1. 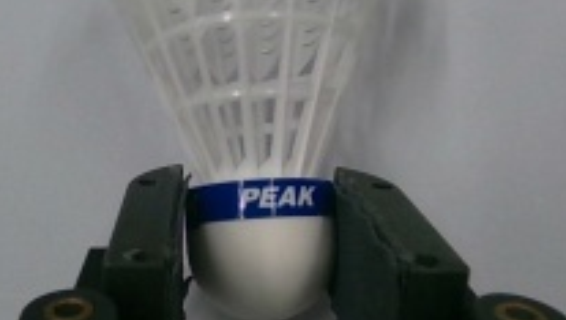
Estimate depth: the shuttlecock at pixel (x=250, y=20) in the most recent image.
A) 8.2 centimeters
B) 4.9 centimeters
A
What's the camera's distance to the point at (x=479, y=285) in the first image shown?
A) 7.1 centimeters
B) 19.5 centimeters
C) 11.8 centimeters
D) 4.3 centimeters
C
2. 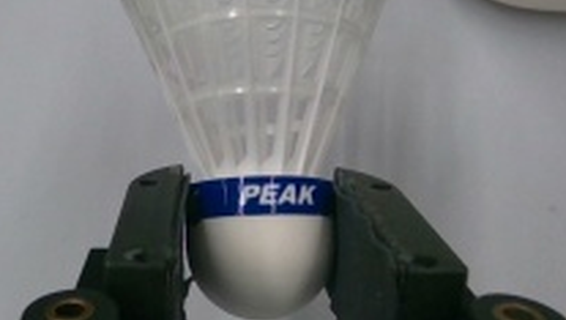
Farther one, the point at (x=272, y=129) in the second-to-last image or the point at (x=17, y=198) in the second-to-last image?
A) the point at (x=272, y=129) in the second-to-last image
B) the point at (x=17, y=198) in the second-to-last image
B
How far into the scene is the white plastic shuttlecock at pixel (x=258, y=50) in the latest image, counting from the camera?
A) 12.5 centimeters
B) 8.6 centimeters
B
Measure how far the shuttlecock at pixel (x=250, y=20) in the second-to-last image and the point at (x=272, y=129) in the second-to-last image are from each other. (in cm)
1.5 centimeters
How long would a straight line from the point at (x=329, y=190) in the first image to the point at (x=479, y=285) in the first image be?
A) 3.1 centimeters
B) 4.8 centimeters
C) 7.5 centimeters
B
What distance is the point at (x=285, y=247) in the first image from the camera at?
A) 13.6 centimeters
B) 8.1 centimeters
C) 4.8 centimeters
B
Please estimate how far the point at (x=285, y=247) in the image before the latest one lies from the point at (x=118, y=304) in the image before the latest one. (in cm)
2.4 centimeters
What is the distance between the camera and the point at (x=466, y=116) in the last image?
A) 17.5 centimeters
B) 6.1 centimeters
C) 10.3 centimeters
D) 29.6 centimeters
A
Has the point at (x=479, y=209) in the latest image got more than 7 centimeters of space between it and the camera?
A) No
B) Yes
B
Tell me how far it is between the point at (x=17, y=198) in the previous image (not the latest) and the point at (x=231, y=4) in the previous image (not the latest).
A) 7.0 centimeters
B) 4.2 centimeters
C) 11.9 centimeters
A
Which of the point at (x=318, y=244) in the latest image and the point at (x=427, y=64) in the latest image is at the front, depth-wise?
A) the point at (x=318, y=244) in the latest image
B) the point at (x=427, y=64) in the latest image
A
